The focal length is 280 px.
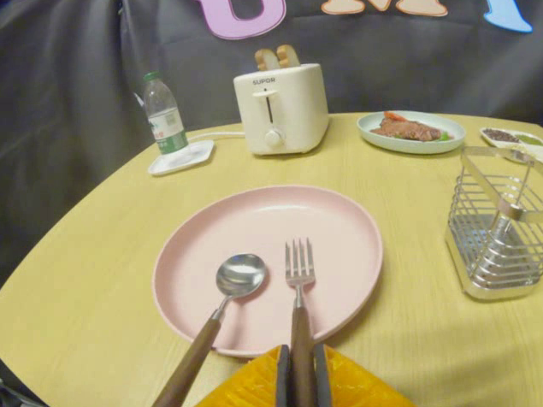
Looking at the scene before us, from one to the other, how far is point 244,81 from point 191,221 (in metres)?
0.275

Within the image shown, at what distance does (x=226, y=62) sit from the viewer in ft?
2.499

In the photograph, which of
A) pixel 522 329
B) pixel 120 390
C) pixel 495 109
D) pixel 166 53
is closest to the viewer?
pixel 522 329

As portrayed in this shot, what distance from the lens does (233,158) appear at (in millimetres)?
538

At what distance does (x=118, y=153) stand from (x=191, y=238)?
2.687ft

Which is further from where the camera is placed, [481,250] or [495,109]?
[495,109]

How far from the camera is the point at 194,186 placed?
45.4cm

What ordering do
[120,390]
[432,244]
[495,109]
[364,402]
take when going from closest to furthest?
1. [364,402]
2. [120,390]
3. [432,244]
4. [495,109]

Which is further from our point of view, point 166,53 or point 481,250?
point 166,53

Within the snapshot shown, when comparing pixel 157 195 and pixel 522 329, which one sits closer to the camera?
pixel 522 329

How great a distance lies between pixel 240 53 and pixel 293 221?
715 mm

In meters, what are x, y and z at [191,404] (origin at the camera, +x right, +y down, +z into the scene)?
(-0.064, 0.156, 0.142)

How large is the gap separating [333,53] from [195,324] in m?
0.801

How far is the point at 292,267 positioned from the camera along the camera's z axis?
0.237 meters

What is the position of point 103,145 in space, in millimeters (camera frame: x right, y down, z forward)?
(-602, -254, 850)

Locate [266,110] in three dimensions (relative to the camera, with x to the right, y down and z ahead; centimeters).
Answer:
(-1.2, -17.2, 43.0)

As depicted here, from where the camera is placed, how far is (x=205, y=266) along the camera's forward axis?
0.869 ft

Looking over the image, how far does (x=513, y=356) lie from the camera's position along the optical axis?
112 millimetres

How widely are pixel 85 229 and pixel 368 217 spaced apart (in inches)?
17.99

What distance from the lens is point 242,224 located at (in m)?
0.312

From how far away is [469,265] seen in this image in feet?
0.562

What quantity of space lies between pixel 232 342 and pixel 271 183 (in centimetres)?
27.3

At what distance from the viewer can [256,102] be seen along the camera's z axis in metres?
0.425
